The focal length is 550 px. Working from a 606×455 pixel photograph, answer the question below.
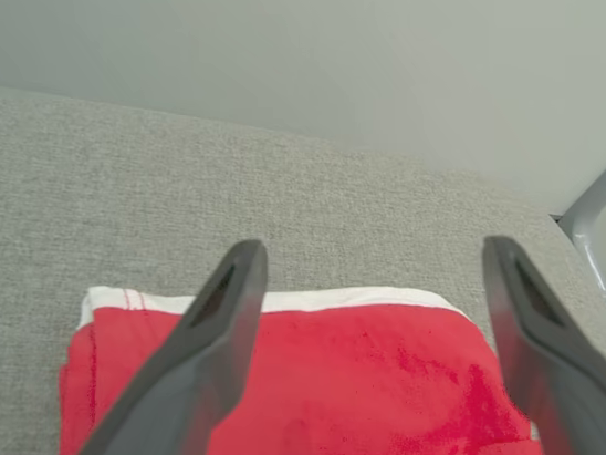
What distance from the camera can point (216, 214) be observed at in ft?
0.860

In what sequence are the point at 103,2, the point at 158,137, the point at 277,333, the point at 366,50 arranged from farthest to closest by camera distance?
the point at 366,50 > the point at 103,2 > the point at 158,137 > the point at 277,333

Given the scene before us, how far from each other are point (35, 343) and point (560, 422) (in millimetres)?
179

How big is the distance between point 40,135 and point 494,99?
53.6 centimetres

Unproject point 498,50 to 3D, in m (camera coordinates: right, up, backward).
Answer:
(0.221, 0.201, -0.595)

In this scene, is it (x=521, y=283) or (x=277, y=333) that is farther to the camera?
(x=277, y=333)

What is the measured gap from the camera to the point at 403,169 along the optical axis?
0.339 metres

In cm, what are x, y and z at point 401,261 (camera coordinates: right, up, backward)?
(5.2, -1.8, -28.0)

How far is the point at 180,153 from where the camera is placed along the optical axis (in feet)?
0.937

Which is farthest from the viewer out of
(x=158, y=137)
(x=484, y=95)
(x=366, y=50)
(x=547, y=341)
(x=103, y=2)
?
(x=484, y=95)

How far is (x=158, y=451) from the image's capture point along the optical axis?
7.1 cm

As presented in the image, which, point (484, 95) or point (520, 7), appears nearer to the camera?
point (520, 7)

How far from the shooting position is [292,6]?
21.36 inches

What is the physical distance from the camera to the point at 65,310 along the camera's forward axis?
208 millimetres

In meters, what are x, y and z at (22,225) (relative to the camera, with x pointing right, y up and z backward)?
(-0.112, 0.001, -0.228)

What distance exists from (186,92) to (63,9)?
141 mm

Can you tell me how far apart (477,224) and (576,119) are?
1.364 ft

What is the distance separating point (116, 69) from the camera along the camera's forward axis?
585mm

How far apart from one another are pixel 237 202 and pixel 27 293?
10.1cm

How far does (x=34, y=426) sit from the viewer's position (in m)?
0.181

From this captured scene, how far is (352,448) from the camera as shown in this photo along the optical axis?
6.63 inches

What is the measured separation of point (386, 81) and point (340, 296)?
45.3cm

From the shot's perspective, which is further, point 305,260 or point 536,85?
point 536,85
